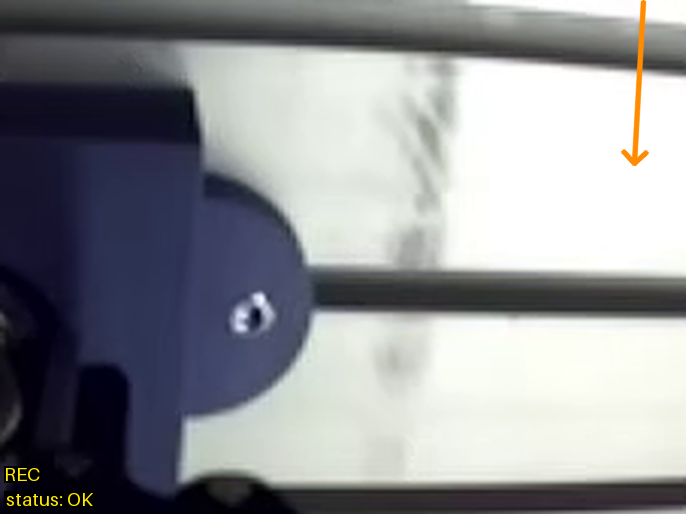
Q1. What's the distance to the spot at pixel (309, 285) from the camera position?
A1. 20.0 centimetres

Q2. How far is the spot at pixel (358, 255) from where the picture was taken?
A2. 20.9 centimetres

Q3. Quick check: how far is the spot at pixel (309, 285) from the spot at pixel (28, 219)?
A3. 5.3 centimetres

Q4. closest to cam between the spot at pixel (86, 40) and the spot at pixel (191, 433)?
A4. The spot at pixel (86, 40)

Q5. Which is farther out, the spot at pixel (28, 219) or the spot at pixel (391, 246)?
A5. The spot at pixel (391, 246)

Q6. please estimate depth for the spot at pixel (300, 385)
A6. 22.0 centimetres

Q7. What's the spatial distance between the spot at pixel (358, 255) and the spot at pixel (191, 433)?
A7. 4.8 centimetres

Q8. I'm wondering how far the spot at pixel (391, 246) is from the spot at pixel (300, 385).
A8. 3.3 centimetres

